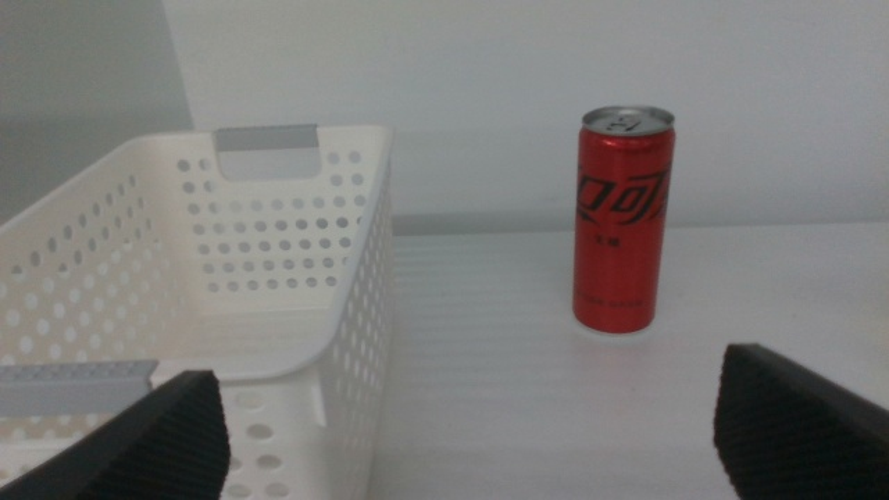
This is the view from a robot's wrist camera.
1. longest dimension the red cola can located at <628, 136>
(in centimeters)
I'd say 15 cm.
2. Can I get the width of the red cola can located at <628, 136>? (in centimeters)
Close to 5 cm.
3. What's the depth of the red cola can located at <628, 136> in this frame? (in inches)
Estimated at 14 in.
